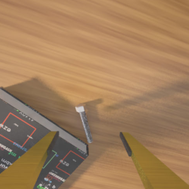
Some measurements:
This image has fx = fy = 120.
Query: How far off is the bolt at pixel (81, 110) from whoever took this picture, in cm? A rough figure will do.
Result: 16cm
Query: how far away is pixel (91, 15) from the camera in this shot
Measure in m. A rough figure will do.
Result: 0.14m
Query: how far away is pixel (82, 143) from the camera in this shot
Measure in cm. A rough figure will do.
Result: 18cm
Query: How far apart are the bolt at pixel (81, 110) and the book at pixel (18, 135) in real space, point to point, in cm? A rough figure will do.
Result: 8cm
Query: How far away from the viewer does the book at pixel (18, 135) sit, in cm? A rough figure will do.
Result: 15cm
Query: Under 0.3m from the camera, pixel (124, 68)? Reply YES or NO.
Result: YES
